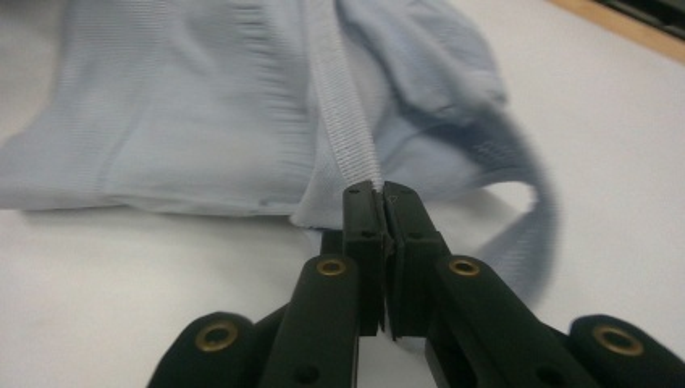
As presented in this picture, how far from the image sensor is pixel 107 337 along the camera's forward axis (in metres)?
0.150

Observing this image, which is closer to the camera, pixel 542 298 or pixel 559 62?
pixel 542 298

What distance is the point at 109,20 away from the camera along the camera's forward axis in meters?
0.168

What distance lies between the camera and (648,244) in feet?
0.673

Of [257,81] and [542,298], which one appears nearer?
[257,81]

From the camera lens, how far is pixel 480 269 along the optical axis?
7.0 cm

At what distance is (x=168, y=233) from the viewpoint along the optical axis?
0.177 m

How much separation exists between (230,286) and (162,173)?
62 mm

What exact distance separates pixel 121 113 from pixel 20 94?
0.114 m

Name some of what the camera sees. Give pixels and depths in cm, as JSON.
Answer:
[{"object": "garment", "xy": [343, 122], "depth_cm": 12.0}]

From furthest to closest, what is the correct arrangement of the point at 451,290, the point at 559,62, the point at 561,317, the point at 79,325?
the point at 559,62, the point at 561,317, the point at 79,325, the point at 451,290

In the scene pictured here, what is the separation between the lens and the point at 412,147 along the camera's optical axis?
155 millimetres

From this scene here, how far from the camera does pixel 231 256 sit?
0.175 m

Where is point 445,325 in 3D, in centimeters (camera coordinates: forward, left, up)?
(6.8, -2.0, -2.6)

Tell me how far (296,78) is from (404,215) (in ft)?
0.293

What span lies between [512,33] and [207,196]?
12.07 inches

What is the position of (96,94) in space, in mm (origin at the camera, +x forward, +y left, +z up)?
(161, 114, 46)

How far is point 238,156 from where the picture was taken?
0.145 meters
